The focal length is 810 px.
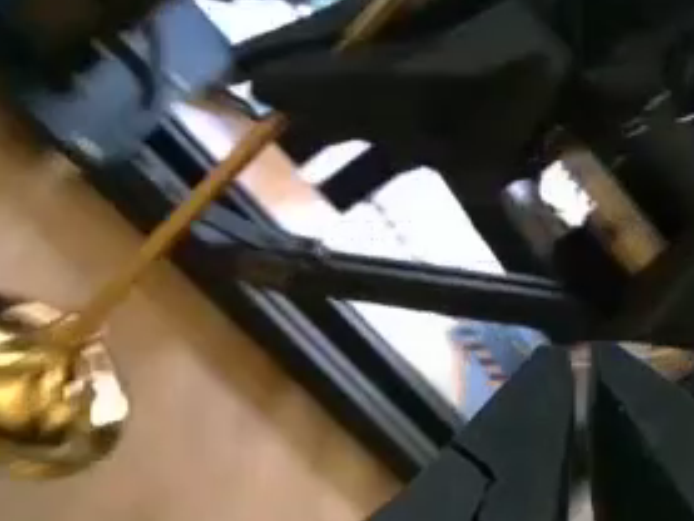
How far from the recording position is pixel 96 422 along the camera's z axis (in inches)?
13.81

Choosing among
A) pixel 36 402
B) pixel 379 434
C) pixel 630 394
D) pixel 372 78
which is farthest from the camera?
pixel 379 434

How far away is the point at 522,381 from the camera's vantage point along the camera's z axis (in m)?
0.09

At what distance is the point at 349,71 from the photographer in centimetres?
21.2

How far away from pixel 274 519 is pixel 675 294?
241mm

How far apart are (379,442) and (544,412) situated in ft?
1.35

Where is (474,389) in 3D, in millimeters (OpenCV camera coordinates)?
(96, 96, 603)

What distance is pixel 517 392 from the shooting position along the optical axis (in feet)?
0.28

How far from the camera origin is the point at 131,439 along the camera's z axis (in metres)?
0.36

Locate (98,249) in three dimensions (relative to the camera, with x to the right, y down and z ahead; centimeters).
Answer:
(-11.4, -0.6, 41.0)

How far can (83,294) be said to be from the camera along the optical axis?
1.265 ft

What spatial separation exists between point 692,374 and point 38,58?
36.7 centimetres

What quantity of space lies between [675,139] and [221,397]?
0.27 metres

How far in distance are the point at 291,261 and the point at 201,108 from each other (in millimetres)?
155

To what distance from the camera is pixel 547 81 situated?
217 mm

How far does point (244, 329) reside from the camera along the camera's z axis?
456 mm

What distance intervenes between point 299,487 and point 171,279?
12.4cm

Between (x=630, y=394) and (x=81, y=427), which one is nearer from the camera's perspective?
(x=630, y=394)

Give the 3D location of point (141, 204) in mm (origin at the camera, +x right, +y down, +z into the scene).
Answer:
(-100, -29, 431)

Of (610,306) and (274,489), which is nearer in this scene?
(610,306)

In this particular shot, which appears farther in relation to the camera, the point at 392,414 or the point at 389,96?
the point at 392,414

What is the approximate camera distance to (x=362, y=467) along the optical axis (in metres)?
0.47

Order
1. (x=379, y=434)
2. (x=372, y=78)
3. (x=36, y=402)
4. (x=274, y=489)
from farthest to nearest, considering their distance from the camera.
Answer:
(x=379, y=434) > (x=274, y=489) > (x=36, y=402) > (x=372, y=78)
